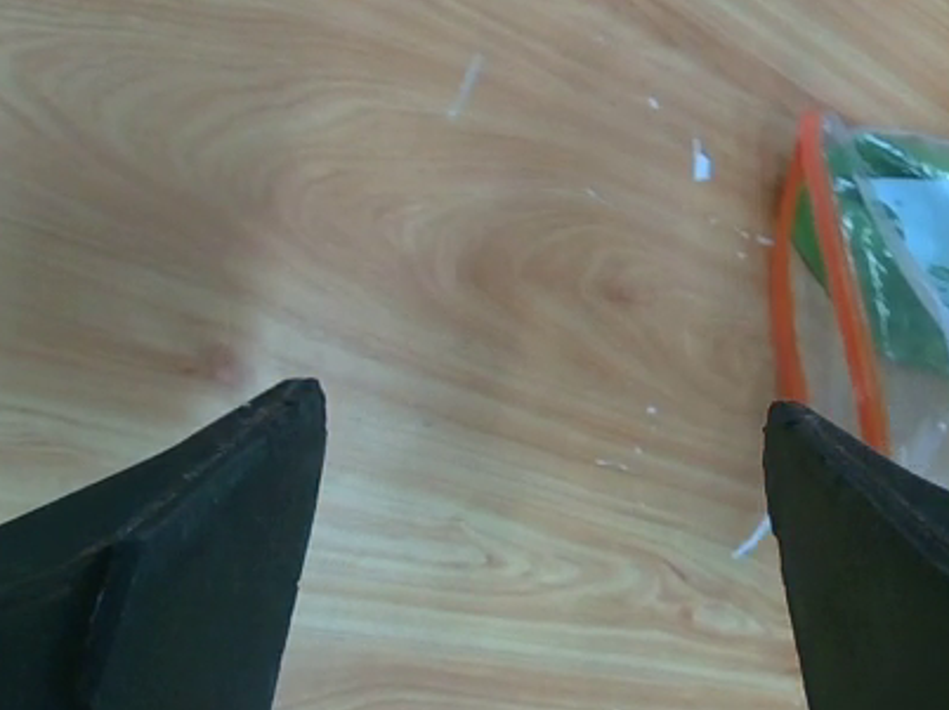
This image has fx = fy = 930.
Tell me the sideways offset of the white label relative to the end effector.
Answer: 13.9 cm right
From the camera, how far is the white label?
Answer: around 33.7 cm
